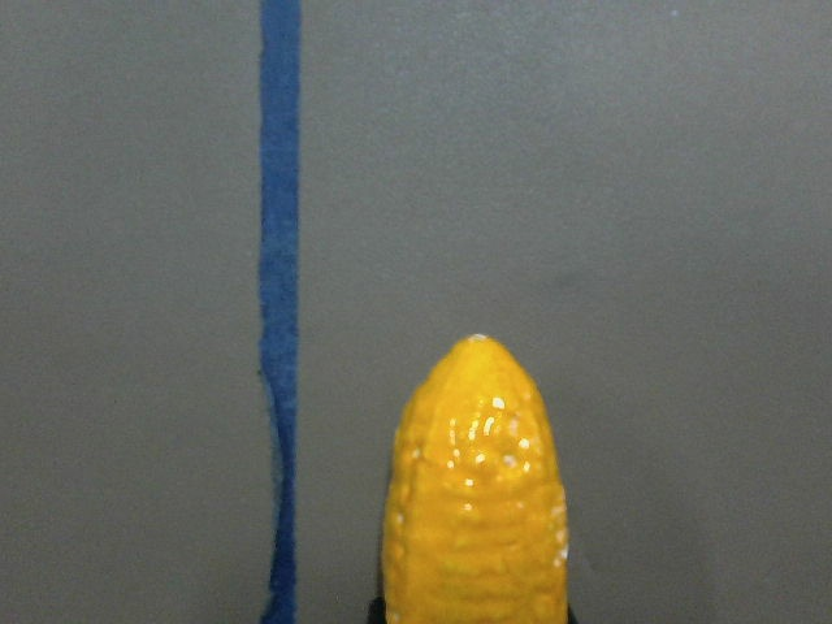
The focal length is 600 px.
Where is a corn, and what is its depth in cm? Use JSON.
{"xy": [475, 514], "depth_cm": 11.2}
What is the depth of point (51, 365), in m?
0.151
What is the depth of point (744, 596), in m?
0.149
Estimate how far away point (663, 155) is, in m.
0.145
